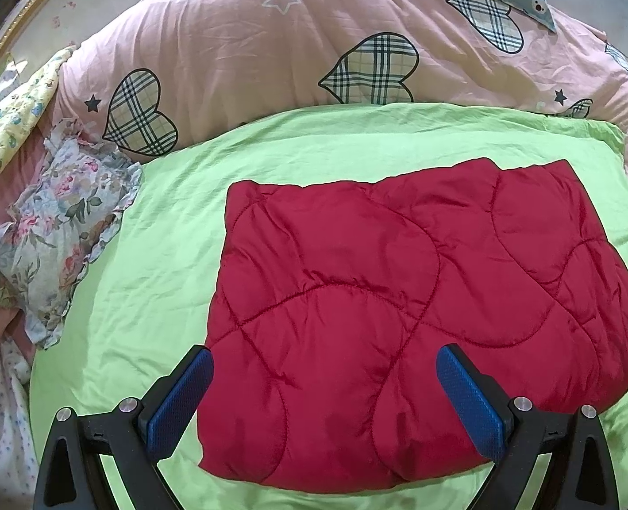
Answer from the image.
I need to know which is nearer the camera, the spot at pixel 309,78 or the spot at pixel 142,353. spot at pixel 142,353
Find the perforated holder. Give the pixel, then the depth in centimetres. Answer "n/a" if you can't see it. n/a
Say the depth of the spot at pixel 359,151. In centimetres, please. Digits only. 48.4
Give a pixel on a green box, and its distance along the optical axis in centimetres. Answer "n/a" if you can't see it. n/a
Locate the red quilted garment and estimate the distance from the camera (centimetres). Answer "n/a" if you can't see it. 409,302, 21.8 centimeters
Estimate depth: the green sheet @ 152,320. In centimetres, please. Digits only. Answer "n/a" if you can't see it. 36.2
